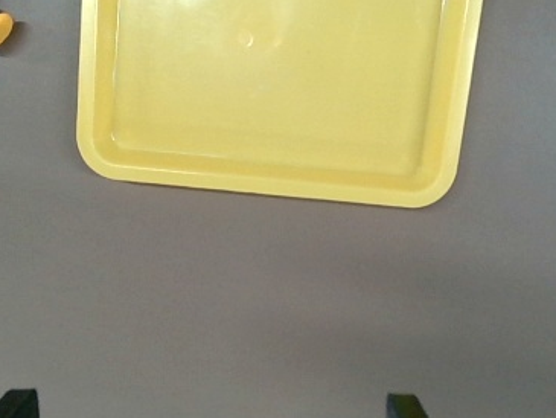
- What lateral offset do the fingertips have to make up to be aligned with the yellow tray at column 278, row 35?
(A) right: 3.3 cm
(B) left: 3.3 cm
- (A) right: 3.3 cm
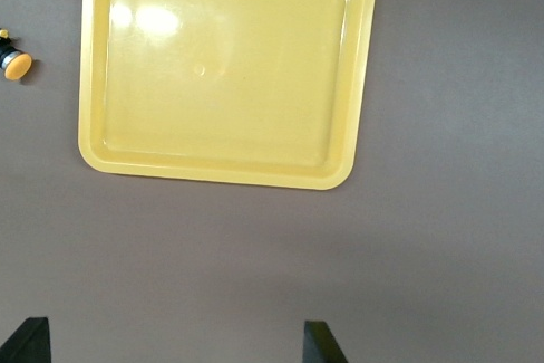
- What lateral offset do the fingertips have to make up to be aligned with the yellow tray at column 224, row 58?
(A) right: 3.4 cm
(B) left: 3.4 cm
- (A) right: 3.4 cm
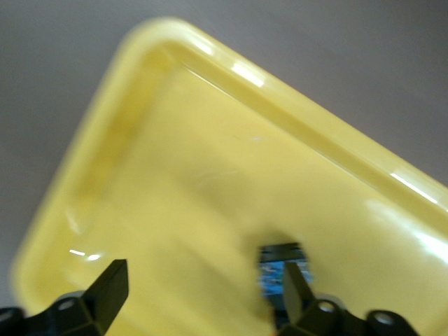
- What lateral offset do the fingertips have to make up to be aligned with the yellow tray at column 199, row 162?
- left: 0.9 cm
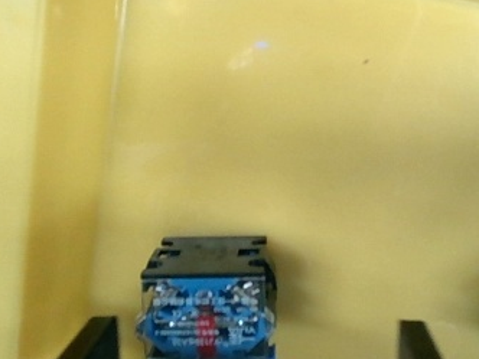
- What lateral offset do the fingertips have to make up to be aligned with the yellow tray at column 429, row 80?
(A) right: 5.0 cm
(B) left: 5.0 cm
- (A) right: 5.0 cm
